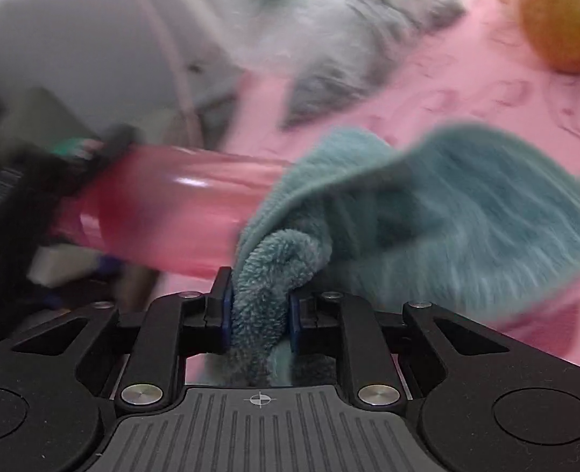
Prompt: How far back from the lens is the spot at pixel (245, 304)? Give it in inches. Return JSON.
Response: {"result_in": 4.1}

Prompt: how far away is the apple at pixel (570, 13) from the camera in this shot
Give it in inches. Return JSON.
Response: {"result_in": 6.4}

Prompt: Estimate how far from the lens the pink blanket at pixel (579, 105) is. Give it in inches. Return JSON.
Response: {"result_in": 7.4}

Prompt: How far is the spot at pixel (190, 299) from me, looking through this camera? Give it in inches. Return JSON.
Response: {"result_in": 3.8}

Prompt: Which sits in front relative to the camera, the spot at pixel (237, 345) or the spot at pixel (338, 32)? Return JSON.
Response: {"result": "spot at pixel (237, 345)"}

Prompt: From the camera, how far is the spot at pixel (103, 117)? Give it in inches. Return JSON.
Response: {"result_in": 24.1}

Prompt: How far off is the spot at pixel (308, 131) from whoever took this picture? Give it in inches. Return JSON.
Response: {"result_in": 12.5}

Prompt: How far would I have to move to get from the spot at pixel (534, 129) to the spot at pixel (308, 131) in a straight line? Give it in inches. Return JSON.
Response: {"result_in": 7.0}

